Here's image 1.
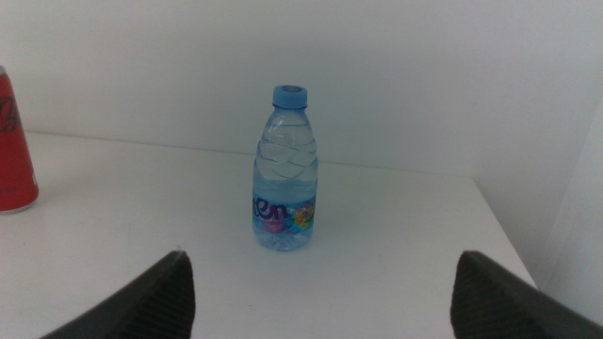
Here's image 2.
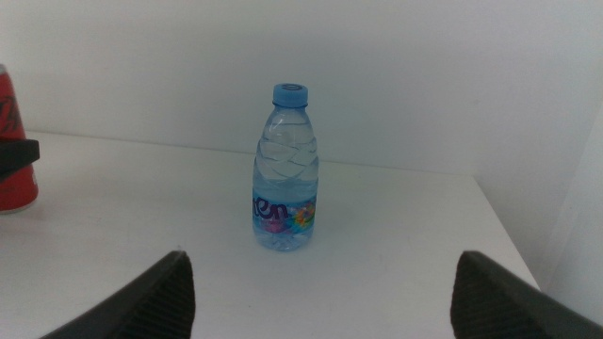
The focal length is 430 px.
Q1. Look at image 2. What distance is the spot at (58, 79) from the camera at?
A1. Approximately 653 millimeters

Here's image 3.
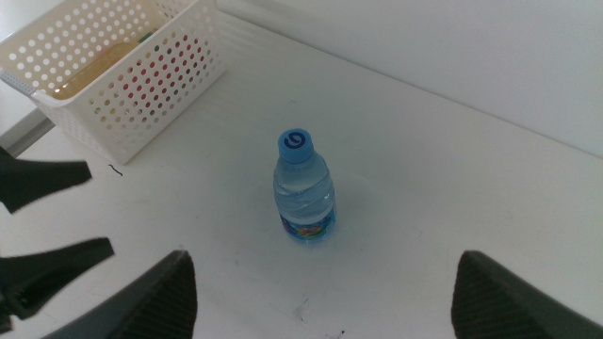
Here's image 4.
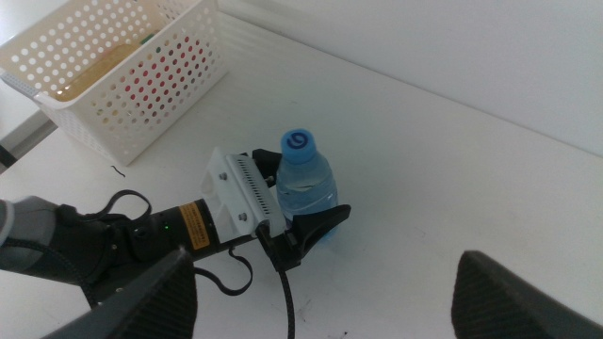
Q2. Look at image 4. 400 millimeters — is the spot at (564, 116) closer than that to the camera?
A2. No

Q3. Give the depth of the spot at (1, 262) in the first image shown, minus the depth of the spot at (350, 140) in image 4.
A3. -213 millimeters

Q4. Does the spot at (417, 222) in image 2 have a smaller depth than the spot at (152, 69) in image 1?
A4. Yes

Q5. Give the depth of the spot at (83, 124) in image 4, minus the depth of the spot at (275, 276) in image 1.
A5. 85 millimeters

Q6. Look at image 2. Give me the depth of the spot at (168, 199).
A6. Approximately 519 millimeters

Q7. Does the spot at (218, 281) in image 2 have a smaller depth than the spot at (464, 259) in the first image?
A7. No

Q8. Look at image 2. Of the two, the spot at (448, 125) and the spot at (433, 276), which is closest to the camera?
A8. The spot at (433, 276)

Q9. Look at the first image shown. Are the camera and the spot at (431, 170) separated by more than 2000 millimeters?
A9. No

